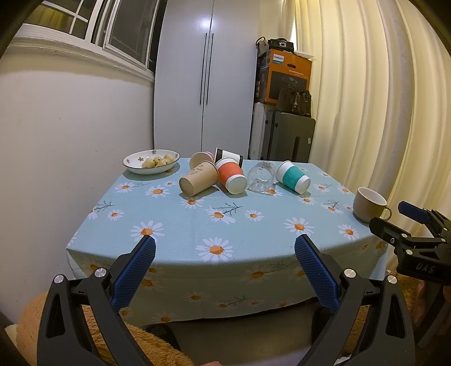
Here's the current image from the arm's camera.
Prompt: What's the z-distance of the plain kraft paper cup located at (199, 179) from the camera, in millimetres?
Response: 411 mm

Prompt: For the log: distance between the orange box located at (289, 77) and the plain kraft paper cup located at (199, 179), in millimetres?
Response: 1447 mm

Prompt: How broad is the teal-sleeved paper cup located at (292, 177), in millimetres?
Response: 66 mm

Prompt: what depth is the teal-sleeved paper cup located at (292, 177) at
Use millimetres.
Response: 474 mm

